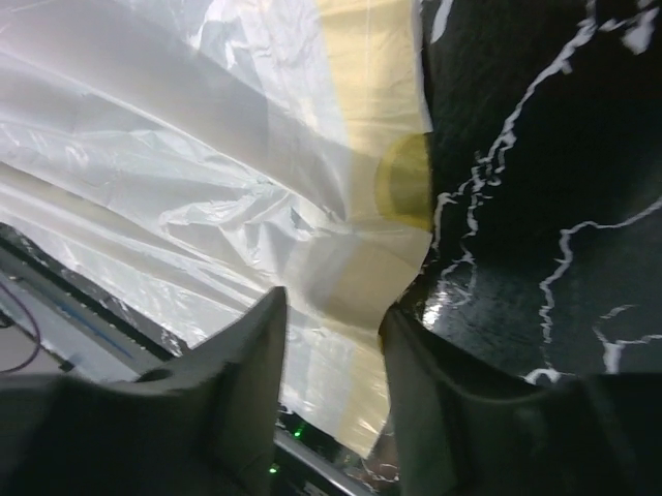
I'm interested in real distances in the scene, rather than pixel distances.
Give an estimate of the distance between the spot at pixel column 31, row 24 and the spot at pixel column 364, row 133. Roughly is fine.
I'd say 133 mm.

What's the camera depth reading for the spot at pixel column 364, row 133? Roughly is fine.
I'd say 118 mm.

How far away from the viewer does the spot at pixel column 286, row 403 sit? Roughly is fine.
It's about 307 mm away.

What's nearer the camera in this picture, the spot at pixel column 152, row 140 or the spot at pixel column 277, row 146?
The spot at pixel column 277, row 146 is the nearer one.

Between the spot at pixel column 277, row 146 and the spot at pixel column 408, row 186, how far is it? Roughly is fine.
48 mm or so.

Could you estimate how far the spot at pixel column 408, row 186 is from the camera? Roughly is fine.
Estimated at 122 mm.

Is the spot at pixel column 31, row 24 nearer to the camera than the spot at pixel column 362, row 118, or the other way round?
That would be the spot at pixel column 362, row 118.

